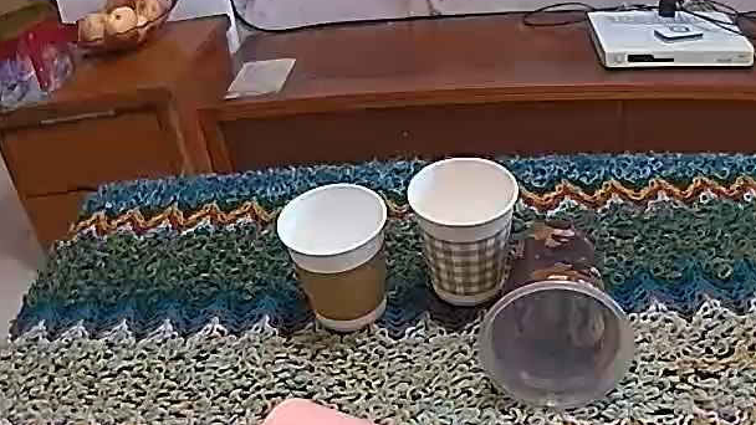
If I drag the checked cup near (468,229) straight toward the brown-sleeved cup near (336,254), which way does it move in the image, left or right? left
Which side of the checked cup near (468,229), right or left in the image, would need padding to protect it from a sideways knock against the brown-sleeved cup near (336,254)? left
